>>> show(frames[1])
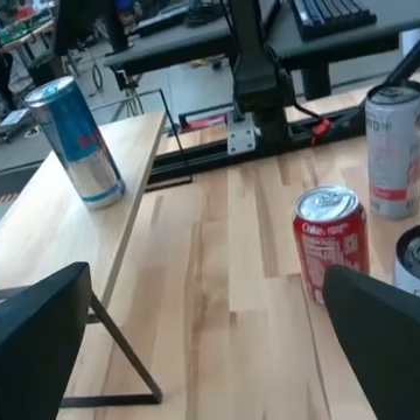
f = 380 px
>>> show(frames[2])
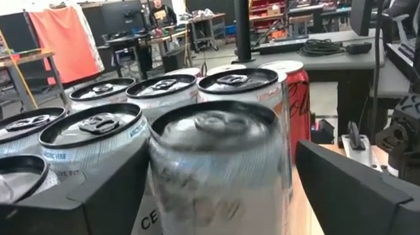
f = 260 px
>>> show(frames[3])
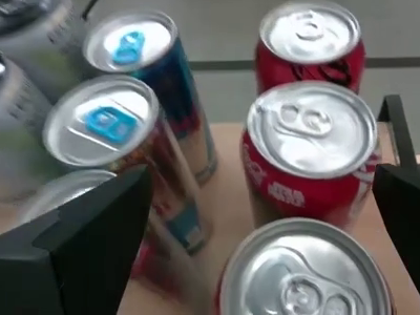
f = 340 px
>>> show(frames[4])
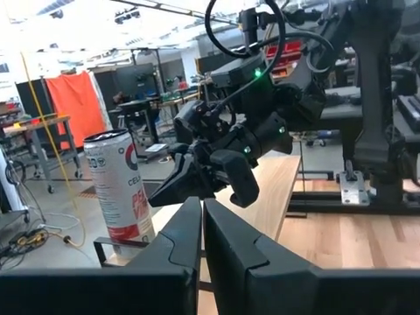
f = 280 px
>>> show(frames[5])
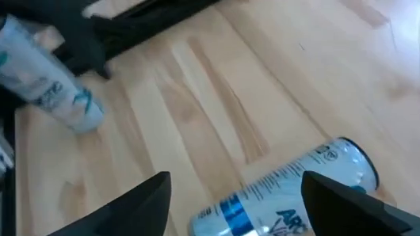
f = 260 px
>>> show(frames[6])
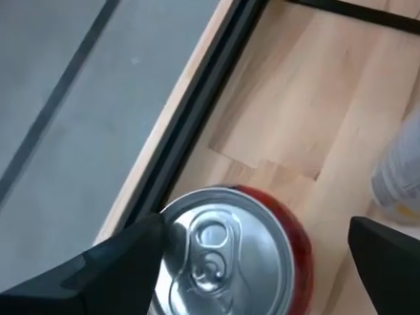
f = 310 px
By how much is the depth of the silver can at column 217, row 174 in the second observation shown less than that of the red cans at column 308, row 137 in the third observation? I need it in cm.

5.7 centimeters

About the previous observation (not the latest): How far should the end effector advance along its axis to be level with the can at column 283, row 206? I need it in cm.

6.9 centimeters

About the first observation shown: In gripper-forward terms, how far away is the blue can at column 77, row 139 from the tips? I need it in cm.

29.2 centimeters

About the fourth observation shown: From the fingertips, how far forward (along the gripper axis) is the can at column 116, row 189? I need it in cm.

19.8 centimeters

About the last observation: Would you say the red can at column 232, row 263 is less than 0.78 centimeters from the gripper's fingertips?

no

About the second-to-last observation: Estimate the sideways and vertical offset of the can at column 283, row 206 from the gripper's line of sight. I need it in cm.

right: 3.9 centimeters, down: 6.0 centimeters

